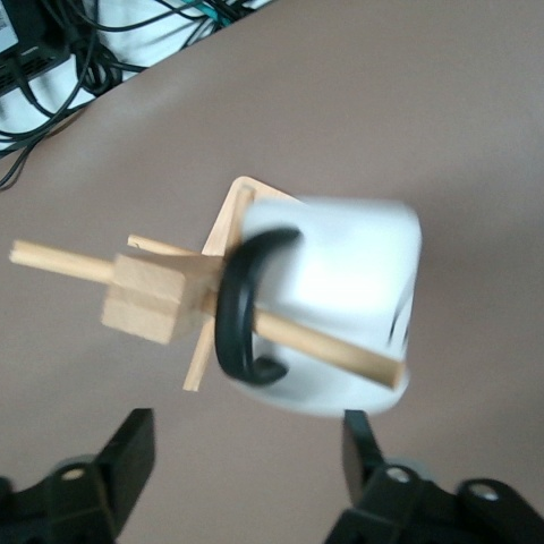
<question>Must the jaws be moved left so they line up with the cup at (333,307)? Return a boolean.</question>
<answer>False</answer>
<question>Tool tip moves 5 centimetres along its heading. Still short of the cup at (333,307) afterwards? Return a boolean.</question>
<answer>False</answer>
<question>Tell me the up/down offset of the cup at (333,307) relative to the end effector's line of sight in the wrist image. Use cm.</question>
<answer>up by 4.8</answer>
